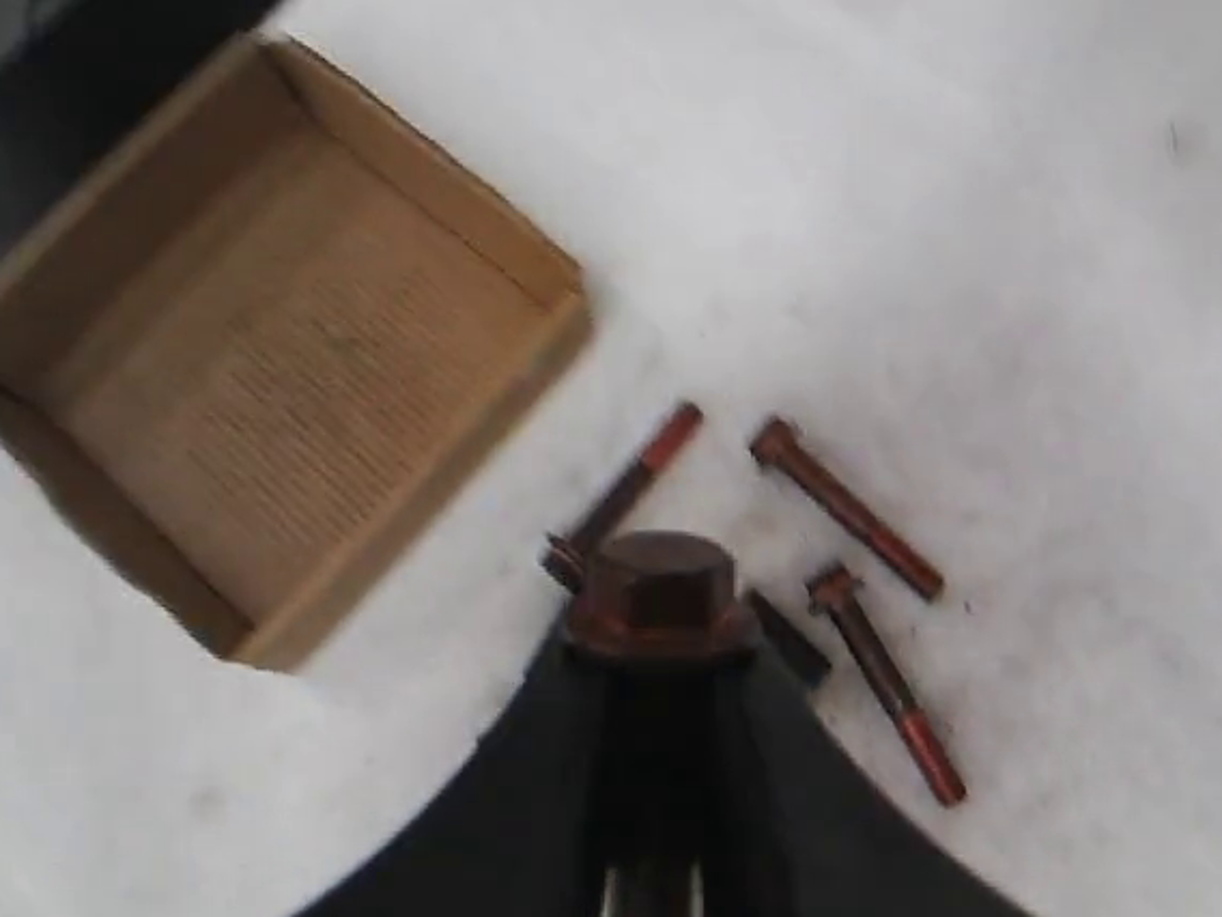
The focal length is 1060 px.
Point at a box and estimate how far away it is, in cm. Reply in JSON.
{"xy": [250, 356], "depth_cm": 42.0}
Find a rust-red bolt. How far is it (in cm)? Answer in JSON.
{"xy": [775, 446], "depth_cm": 38.3}
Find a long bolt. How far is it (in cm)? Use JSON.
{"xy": [833, 586], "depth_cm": 36.6}
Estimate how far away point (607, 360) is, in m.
0.41
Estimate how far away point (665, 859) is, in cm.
10.4
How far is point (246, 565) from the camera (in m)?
0.39
